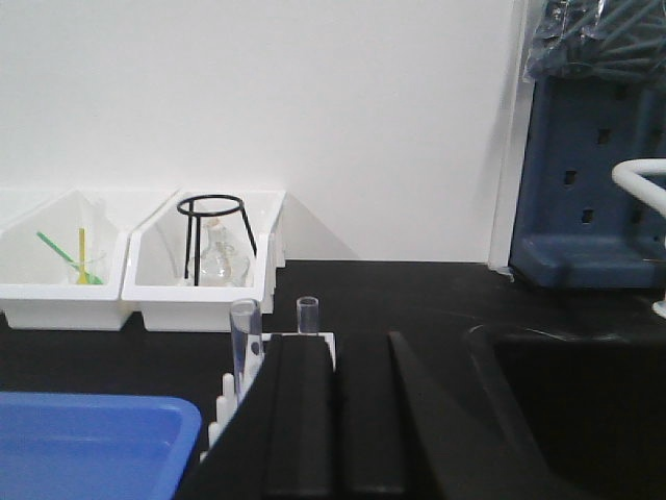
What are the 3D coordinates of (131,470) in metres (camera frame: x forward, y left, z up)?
(0.414, 0.159, -0.187)

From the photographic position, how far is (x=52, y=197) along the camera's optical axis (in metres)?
0.715

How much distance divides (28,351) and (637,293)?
29.53 inches

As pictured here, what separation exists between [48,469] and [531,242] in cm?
62.6

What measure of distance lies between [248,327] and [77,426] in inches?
9.69

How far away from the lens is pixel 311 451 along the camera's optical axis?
0.074m

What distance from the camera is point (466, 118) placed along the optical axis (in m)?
0.723

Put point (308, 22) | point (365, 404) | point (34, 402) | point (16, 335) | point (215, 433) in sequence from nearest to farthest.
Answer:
point (365, 404) → point (215, 433) → point (34, 402) → point (16, 335) → point (308, 22)

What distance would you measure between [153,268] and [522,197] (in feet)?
1.670

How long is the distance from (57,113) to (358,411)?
775mm

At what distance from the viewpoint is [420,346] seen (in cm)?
58.4

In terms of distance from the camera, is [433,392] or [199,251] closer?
[433,392]

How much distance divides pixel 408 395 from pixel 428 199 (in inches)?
27.35

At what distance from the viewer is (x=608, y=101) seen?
0.680 m

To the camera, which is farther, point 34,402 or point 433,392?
point 34,402

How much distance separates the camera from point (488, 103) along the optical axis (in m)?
0.715

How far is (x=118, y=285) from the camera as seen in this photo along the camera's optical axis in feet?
1.872

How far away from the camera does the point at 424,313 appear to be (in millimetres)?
652

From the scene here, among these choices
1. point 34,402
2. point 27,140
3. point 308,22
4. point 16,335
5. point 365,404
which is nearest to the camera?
point 365,404

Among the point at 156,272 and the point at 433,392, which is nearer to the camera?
the point at 433,392

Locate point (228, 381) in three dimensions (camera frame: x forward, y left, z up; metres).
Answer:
(0.396, 0.079, -0.112)

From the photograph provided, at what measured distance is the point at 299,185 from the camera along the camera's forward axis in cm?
76.2

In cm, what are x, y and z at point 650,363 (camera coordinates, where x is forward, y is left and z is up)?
(60.2, -37.0, -14.8)
